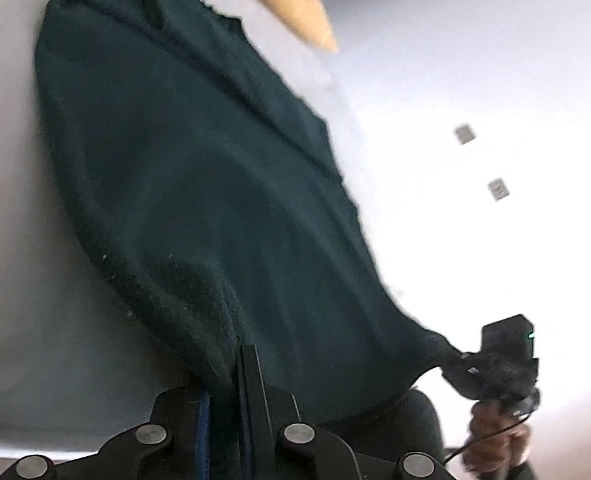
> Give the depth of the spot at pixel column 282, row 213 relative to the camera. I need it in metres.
0.323 m
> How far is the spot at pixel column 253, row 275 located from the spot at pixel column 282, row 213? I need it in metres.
0.077 m
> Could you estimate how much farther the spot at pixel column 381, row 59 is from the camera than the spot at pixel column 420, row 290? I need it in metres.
0.376 m
